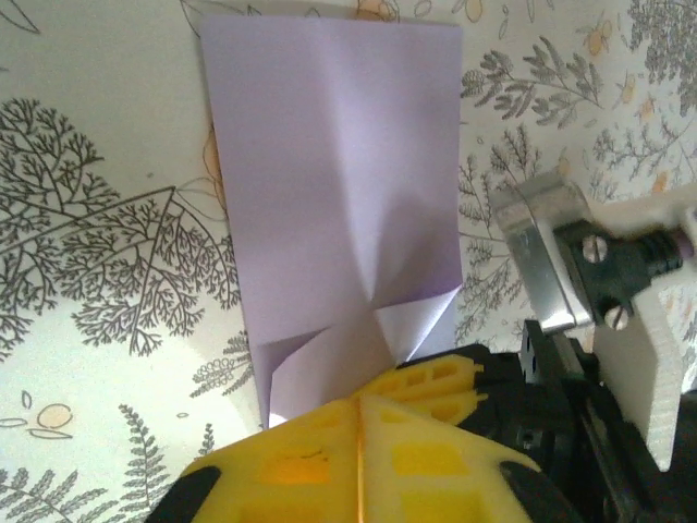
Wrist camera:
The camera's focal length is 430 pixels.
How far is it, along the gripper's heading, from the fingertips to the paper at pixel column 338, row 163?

7.1 centimetres

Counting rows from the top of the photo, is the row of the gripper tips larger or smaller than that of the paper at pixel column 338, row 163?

larger

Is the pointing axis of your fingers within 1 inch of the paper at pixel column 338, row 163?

nope

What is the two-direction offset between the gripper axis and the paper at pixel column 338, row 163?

0.7 centimetres left and 4.0 centimetres up

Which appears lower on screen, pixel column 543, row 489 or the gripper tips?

pixel column 543, row 489

